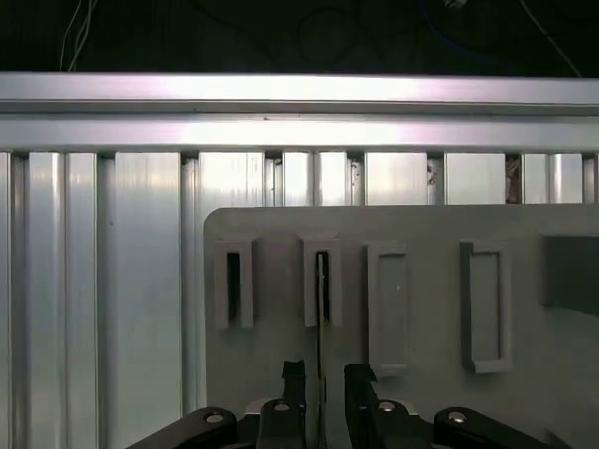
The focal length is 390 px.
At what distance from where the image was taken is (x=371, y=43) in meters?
1.036

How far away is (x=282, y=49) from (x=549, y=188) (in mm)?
954

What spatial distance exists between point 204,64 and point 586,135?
980 mm

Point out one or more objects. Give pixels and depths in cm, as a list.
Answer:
- ribbed aluminium table (93, 280): 18.7 cm
- grey tray (540, 381): 18.6 cm

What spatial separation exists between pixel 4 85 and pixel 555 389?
30.0 cm

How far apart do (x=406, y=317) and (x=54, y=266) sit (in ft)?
0.548

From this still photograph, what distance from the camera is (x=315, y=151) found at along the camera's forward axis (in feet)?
0.634

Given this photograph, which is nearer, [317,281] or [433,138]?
[317,281]

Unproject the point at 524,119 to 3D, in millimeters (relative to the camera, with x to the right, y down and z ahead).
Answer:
(113, -53, 197)

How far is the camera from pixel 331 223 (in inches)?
7.20

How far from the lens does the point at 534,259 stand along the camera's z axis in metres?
0.187

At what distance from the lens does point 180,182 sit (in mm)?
189

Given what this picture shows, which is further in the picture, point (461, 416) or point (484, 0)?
point (484, 0)

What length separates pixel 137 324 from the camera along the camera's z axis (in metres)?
0.187

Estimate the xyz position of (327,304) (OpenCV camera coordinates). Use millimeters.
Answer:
(12, 34, 168)

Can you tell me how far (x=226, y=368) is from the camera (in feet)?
0.593

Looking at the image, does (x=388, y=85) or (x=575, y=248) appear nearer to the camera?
(x=575, y=248)

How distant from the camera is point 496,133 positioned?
0.643 feet
